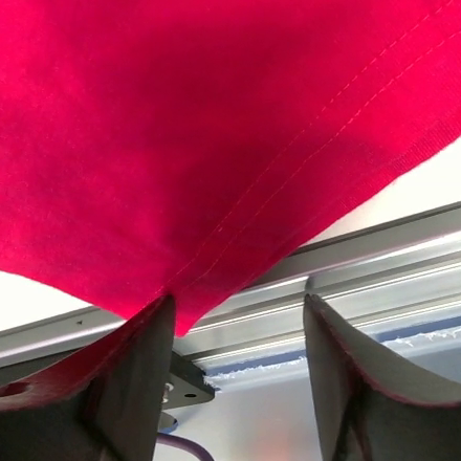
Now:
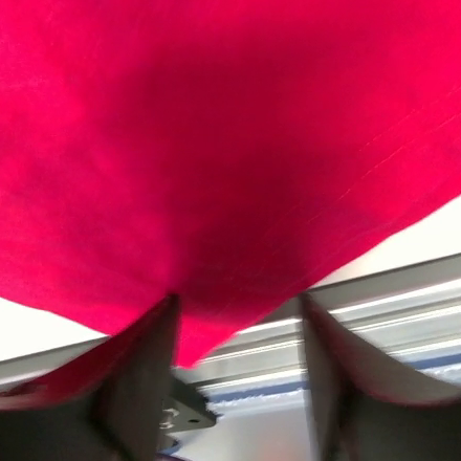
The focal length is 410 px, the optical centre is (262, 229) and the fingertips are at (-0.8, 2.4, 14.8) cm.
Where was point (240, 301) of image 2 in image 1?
[234, 258]
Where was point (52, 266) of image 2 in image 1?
[21, 220]
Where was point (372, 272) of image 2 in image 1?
[377, 224]
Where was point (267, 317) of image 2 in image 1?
[264, 278]
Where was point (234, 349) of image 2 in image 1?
[229, 315]
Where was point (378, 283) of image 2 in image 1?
[383, 237]
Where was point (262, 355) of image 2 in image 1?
[260, 322]
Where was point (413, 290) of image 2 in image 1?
[421, 243]
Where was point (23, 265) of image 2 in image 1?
out of view
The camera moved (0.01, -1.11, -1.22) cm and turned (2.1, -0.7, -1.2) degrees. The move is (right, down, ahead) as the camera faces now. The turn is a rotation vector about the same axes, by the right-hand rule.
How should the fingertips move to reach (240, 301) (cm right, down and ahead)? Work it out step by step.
In image 1: (234, 258)
Lens distortion: small
With the camera's turn undone = (234, 258) rotated by (-2.1, 0.7, 1.2) degrees = (238, 273)
Shift in y = 273 - 301 = -28 px
Pixels from centre = 273 - 229 = 44 px
Depth = (focal length * move down - pixels from centre * move ahead) / shift = (410 * (-1.11) - 44 * (-1.22)) / (-28) = (-455.1 - (-53.68)) / (-28) = -401.42 / (-28) = 14.3 cm
Right of the camera = (x - centre x) * depth / focal length = (240 - 262) * 14.3 / 410 = -0.8 cm
Down from the camera = (y - centre y) * depth / focal length = (301 - 229) * 14.3 / 410 = 2.5 cm
From the fingertips = (right, down, depth) - fingertips = (-0.8, 2.5, 14.3) - (-0.8, 2.4, 14.8) = (0.0, 0.1, -0.5) cm
Would closing now pinch that exact spot? yes
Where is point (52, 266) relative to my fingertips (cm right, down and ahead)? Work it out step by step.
In image 1: (21, 220)
Lens distortion: small
With the camera's turn undone = (21, 220) rotated by (-2.1, 0.7, 1.2) degrees = (28, 230)
Shift in y = 230 - 266 = -36 px
Pixels from centre = 230 - 229 = 1 px
Depth = (focal length * move down - pixels from centre * move ahead) / shift = (410 * (-1.11) - 1 * (-1.22)) / (-36) = (-455.1 - (-1.22)) / (-36) = -453.88 / (-36) = 12.6 cm
Right of the camera = (x - centre x) * depth / focal length = (52 - 262) * 12.6 / 410 = -6.5 cm
Down from the camera = (y - centre y) * depth / focal length = (266 - 229) * 12.6 / 410 = 1.1 cm
From the fingertips = (right, down, depth) - fingertips = (-6.5, 1.1, 12.6) - (-0.8, 2.4, 14.8) = (-5.7, -1.3, -2.2) cm
Would closing now pinch that exact spot? no
